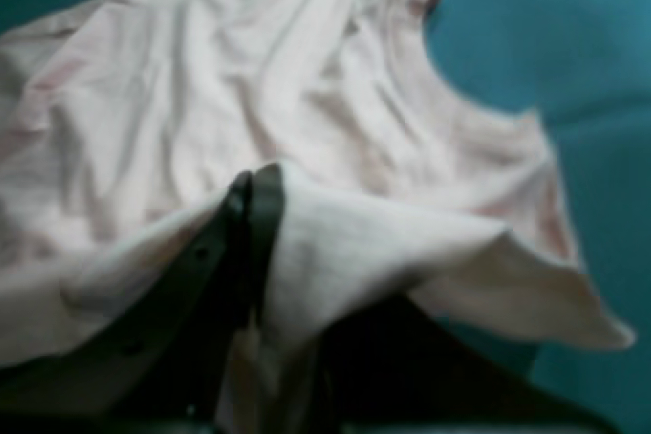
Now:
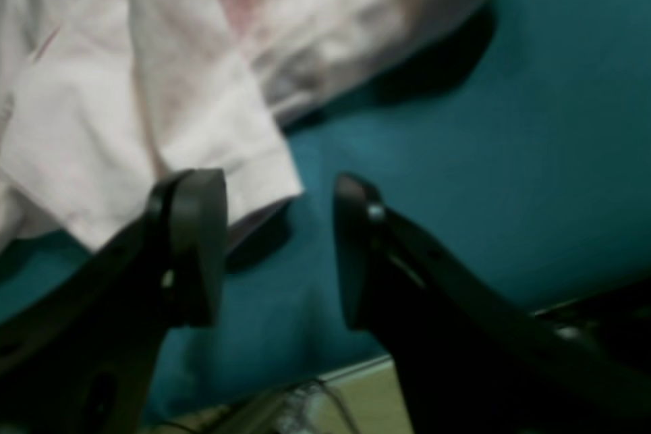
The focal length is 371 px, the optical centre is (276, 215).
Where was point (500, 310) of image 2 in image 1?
on the gripper
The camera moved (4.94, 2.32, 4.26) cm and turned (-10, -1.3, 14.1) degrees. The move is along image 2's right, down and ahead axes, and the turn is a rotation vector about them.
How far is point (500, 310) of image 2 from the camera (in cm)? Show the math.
Match in image 1: it moves with the camera, so can't triangulate
Depth ≈ 6.2 cm
